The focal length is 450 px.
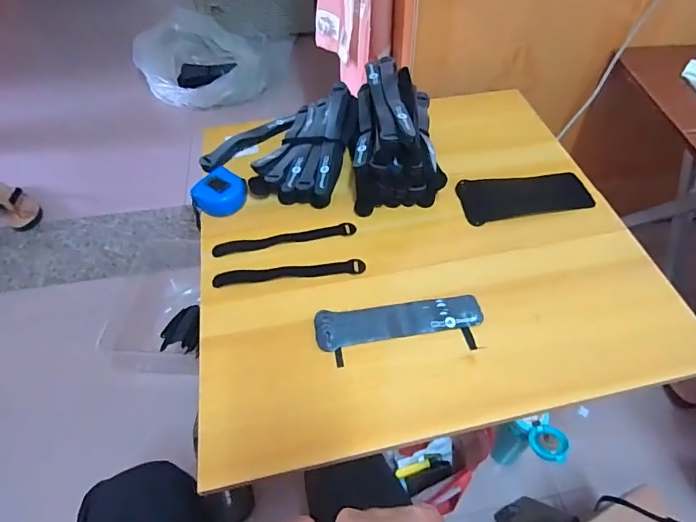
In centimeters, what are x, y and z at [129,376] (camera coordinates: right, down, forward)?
(-49.4, 26.2, 106.3)

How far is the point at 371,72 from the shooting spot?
2.256ft

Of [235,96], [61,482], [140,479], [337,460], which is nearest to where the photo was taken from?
[337,460]

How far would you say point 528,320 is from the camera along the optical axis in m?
0.540

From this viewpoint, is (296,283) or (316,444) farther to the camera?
(296,283)

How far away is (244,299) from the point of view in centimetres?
57.7

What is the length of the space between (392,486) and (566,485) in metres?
0.487

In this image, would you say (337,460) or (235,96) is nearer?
(337,460)

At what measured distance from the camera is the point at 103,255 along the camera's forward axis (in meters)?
1.299

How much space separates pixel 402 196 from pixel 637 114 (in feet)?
2.526

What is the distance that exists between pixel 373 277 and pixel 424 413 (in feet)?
0.605

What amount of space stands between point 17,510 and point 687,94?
148.5cm

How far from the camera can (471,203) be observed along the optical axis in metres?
0.665

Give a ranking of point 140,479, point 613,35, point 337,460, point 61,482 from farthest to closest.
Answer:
1. point 61,482
2. point 613,35
3. point 140,479
4. point 337,460

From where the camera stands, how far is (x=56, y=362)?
109.3 centimetres

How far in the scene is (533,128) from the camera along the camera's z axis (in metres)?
0.772

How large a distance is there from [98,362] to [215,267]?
25.46 inches

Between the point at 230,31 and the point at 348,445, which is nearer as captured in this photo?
the point at 348,445

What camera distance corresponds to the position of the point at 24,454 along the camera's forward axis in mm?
975

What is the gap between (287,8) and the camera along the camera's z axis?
1869 millimetres

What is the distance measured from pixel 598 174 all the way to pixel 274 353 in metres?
1.059

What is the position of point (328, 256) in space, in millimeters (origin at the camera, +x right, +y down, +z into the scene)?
(-26, -7, 629)

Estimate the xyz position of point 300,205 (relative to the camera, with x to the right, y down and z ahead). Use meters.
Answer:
(-0.070, -0.083, 0.679)
